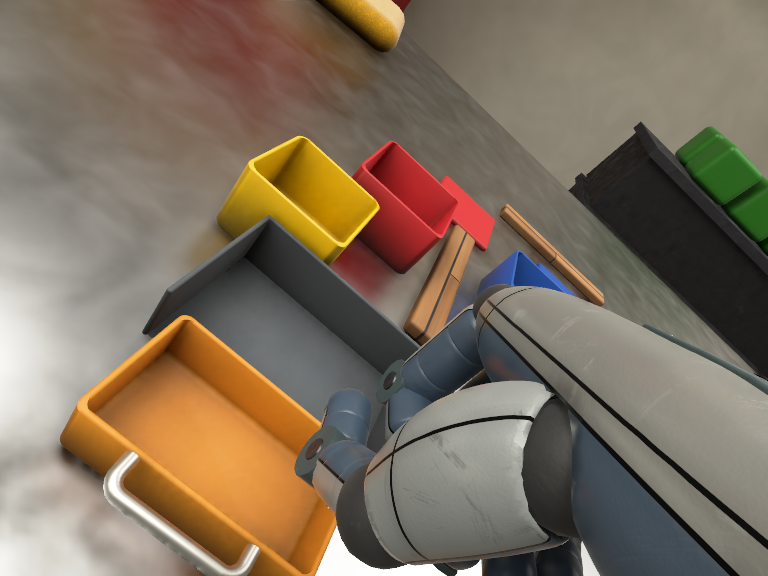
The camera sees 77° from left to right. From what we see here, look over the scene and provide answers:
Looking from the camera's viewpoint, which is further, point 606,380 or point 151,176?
point 151,176

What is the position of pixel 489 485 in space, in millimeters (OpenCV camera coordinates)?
(17, 32, 78)

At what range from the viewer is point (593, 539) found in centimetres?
6.4

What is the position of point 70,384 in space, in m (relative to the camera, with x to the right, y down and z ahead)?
(-0.138, 0.043, 0.212)

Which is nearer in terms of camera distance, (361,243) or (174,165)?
(174,165)

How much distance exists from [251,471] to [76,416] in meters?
0.09

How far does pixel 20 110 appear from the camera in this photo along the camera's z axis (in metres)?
0.28

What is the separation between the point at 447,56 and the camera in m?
3.23

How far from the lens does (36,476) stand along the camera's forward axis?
0.18m

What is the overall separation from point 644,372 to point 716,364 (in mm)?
14

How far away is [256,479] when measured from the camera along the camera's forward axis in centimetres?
23.2

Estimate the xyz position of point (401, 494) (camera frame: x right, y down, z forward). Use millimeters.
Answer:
(3, 39, 90)

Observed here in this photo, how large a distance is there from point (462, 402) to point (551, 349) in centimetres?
1.9

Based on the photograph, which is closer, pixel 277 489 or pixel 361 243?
pixel 277 489

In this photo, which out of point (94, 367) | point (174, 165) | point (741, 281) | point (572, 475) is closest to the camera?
point (572, 475)

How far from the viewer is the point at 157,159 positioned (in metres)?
0.33

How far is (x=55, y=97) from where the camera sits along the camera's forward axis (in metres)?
0.30

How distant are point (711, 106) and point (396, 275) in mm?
3377

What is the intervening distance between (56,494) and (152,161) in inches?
8.53

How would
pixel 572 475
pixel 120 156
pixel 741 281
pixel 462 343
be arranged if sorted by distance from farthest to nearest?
pixel 741 281
pixel 120 156
pixel 462 343
pixel 572 475

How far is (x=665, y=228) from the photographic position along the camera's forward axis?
1958 mm

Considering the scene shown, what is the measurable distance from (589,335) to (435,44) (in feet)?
11.66

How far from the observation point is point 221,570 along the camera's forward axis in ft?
0.54
